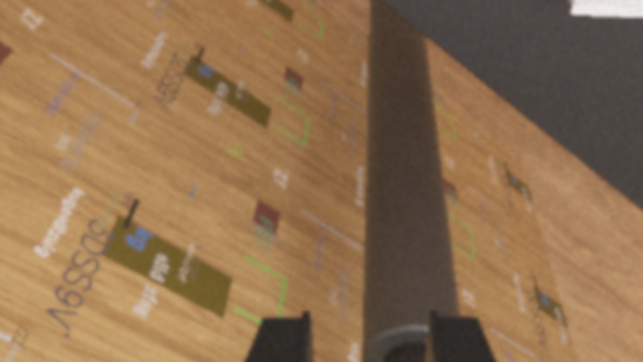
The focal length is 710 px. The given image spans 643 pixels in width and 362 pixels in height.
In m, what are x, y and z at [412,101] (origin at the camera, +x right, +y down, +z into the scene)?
(0.115, -0.099, 0.873)

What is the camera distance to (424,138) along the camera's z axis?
81.4 cm

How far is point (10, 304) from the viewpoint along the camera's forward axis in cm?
56.2

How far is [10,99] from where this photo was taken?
69.7 centimetres

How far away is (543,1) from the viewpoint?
1.402ft

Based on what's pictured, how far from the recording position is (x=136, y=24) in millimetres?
914

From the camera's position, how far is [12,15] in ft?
2.547

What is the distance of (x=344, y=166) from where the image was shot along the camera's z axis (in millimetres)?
1021

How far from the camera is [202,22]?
40.30 inches

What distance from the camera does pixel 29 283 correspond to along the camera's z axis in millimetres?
584
